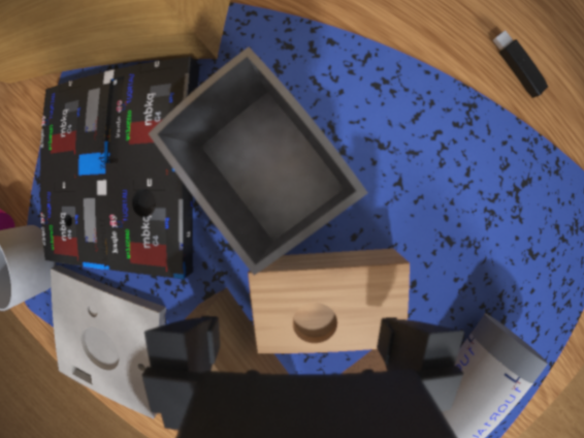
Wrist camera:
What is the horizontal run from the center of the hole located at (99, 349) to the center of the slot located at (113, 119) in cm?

roughly 17.4 centimeters

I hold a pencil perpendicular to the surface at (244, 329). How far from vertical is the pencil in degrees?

roughly 90 deg

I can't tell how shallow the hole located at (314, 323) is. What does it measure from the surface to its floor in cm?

roughly 0.7 centimeters

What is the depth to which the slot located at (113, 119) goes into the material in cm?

roughly 0.4 centimeters

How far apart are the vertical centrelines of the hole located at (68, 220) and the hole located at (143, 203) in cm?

roughly 6.9 centimeters

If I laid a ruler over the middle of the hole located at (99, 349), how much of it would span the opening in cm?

roughly 4.0 centimeters

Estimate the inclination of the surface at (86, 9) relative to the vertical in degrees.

roughly 0 deg

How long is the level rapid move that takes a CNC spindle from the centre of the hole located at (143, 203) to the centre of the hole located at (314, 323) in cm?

roughly 12.1 centimeters

